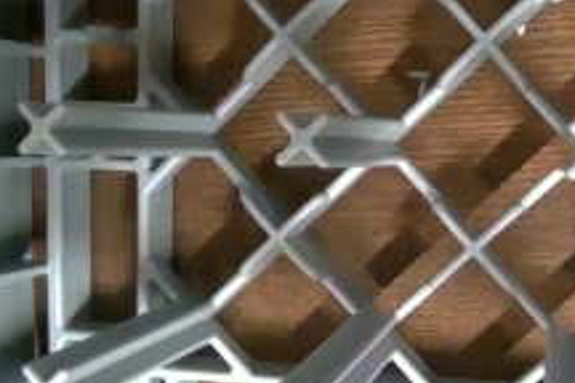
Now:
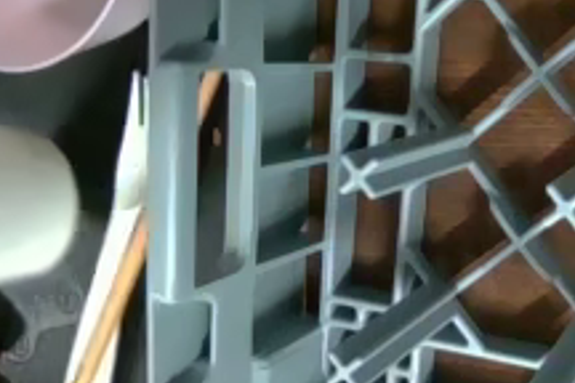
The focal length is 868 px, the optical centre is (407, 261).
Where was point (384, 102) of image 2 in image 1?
[112, 93]
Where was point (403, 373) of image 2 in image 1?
out of view
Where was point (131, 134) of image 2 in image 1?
out of view
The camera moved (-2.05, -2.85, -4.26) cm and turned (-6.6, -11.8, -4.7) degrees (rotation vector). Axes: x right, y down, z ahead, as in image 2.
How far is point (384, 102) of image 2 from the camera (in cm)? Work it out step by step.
Same point in image 1: (112, 93)
Lens distortion: small
Corrected for the turn = (112, 93) rotated by (6.6, 11.8, 4.7) degrees = (313, -20)
Disparity in y = -20 − 102 = -122 px
Pixels from centre = -20 − 261 = -281 px
Depth = (focal length × move down − pixels from centre × move ahead) ÷ disparity = (868 × (-2.85) − (-281) × (-4.26)) ÷ (-122) = (-2473.8 − 1197.06) ÷ (-122) = -3670.86 ÷ (-122) = 30.1 cm
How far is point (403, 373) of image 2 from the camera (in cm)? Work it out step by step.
Same point in image 1: out of view, so can't triangulate
Depth by eye ≈ 31.1 cm
